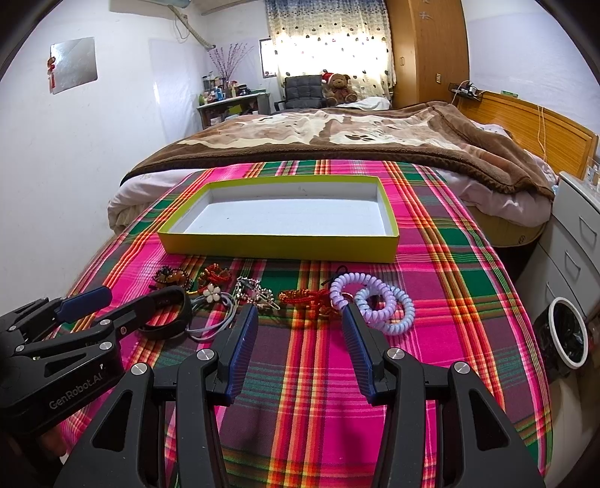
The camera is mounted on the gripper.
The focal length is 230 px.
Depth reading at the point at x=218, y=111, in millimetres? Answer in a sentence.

The point at x=218, y=111 has a depth from the camera of 2208 mm.

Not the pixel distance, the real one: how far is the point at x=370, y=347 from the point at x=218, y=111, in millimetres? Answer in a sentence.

The straight-line distance between the point at x=370, y=347 and the point at x=218, y=111 is 2867 mm.

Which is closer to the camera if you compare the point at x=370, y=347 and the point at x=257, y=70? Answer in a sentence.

The point at x=370, y=347 and the point at x=257, y=70 differ in depth, and the closer of them is the point at x=370, y=347.

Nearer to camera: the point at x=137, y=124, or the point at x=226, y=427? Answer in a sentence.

Of the point at x=137, y=124 and the point at x=226, y=427, the shallower in depth is the point at x=226, y=427.

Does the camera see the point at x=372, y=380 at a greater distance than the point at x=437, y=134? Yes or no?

no

